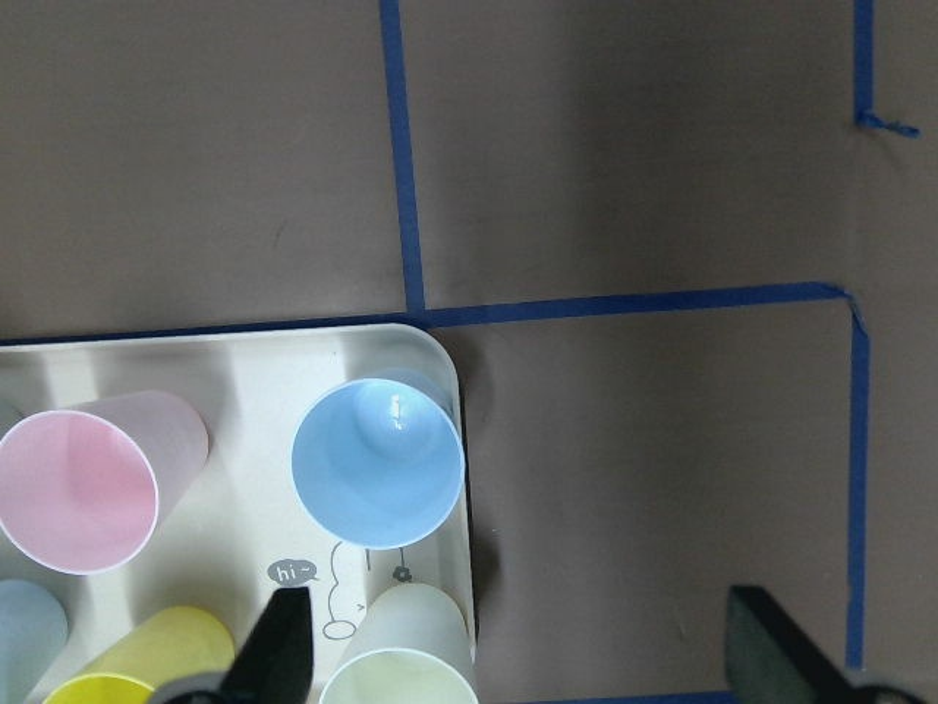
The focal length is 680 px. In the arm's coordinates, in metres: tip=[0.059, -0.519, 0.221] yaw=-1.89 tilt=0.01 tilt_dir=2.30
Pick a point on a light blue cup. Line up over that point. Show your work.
Light blue cup: pixel (378, 462)
Going straight down, the gripper lands at: (500, 409)
Gap right in the picture: about -0.068 m
Gap up in the picture: about -0.027 m
Picture right, in the arm's axes = (cos(yaw), sin(yaw)) = (cos(-1.89), sin(-1.89)) = (-0.314, -0.949)
Picture up, in the arm's axes = (-sin(yaw), cos(yaw)) = (0.949, -0.314)
Move = gap right * picture right + gap up * picture up = -0.068 * (-0.314, -0.949) + (-0.027) * (0.949, -0.314) = (-0.004, 0.073) m
Goal = tip + move = (0.059, -0.519) + (-0.004, 0.073) = (0.055, -0.446) m
Distance to move = sqrt((-0.004)^2 + 0.073^2) = 0.073 m
Lined up before the move (within 0.02 m)? 0.073 >= 0.02, so no
